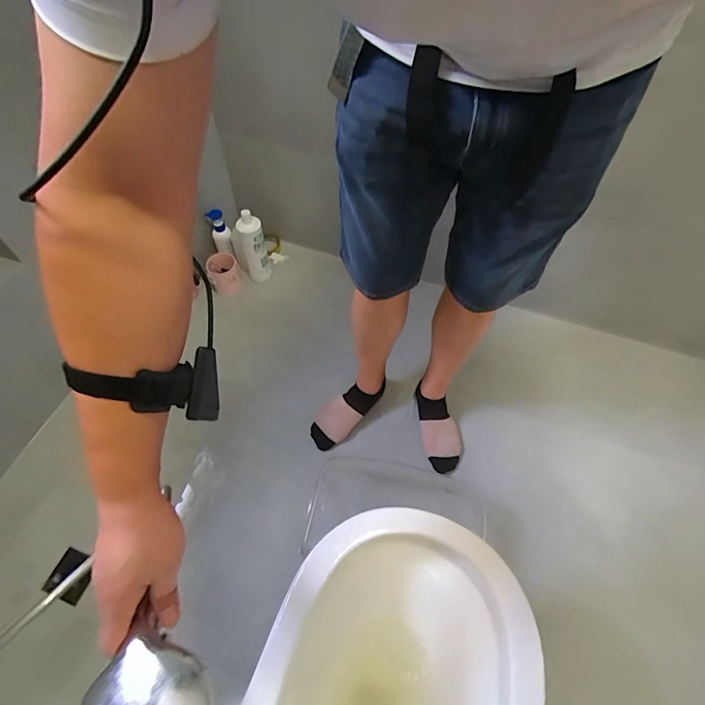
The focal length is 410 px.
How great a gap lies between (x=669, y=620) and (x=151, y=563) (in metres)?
1.22

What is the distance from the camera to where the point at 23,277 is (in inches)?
39.44

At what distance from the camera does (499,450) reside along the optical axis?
1.11 metres

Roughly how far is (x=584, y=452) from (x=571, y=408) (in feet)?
0.42

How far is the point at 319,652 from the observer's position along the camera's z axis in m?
0.70

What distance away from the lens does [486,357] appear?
1200mm

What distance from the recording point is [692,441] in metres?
1.21

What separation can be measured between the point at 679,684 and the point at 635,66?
1.24m

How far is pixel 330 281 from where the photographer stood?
1586 mm

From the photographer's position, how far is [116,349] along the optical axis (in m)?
0.32

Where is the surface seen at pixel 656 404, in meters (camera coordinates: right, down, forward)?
(0.920, 0.156, 1.251)

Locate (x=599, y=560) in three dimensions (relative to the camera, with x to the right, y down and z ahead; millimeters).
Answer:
(617, 520, 1034)

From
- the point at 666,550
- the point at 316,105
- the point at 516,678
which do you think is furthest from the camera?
the point at 316,105

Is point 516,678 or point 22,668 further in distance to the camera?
point 22,668

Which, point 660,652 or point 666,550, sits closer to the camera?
point 660,652

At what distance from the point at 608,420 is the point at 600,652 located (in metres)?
0.59

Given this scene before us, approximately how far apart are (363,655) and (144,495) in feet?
1.87

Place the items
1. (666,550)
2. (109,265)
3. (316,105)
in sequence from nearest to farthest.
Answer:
(109,265)
(666,550)
(316,105)

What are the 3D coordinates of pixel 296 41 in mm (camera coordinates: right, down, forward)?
(-167, -917, 1222)

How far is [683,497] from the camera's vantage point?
45.03 inches

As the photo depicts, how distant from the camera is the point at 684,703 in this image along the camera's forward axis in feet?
2.98

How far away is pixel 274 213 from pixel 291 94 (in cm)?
36.0
